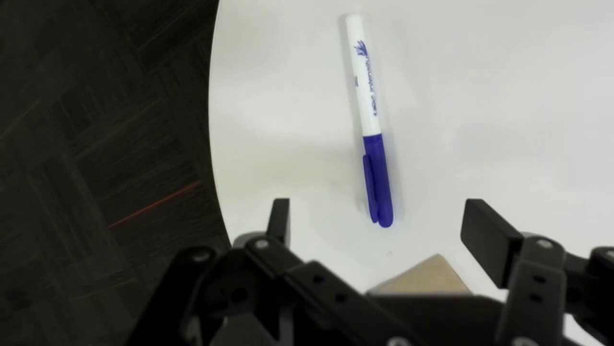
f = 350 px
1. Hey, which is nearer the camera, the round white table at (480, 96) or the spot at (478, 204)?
The spot at (478, 204).
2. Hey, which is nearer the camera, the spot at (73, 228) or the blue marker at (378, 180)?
The blue marker at (378, 180).
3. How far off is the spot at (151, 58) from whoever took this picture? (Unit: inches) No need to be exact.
53 in.
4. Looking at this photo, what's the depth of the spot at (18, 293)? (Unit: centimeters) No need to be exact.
228 cm.
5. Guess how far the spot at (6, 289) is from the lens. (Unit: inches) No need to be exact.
92 in.
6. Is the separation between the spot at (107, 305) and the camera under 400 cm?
Yes.
